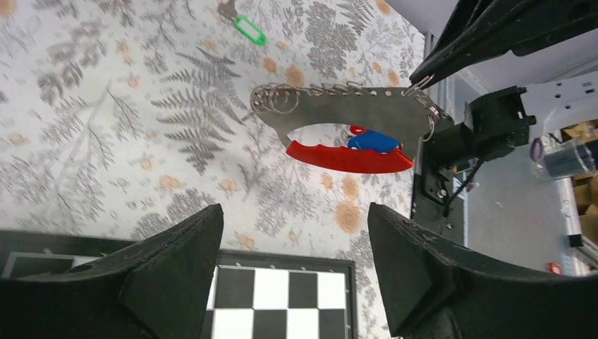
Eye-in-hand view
how far till the fingertips are even with the green plastic tag at [247, 28]
A. 15.8 centimetres
B. 32.9 centimetres
B. 32.9 centimetres
Is the green plastic tag at [247, 28] positioned to the left or right of the gripper in this frame?
A. left
B. right
A. left
